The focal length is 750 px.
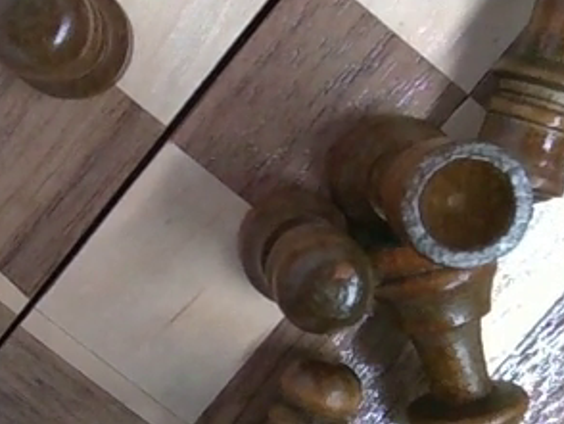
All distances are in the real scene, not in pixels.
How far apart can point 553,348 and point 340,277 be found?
4.8cm

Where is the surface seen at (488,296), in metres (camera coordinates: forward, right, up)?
(0.098, 0.026, -0.011)

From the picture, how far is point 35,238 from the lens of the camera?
0.336 ft

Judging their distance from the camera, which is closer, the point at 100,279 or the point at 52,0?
the point at 52,0

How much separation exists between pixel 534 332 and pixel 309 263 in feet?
0.155

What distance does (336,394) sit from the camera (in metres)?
0.100

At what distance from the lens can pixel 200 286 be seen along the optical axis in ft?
0.348

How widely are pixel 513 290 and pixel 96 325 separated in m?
0.060

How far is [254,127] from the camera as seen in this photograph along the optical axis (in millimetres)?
104

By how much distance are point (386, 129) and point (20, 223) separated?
0.169ft

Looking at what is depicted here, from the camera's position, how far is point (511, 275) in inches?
4.39

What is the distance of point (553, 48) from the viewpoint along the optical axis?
0.317 ft

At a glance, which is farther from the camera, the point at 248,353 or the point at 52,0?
the point at 248,353

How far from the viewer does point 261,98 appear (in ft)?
0.340

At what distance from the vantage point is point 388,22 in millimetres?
104

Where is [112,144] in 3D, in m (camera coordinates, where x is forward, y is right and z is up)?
(0.102, -0.024, 0.009)

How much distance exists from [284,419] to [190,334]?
1.8 cm

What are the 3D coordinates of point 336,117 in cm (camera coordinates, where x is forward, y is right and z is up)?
(10.5, 0.7, 1.3)

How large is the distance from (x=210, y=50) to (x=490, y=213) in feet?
0.145

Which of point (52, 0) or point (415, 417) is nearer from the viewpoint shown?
point (52, 0)

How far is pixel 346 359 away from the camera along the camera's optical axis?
110mm
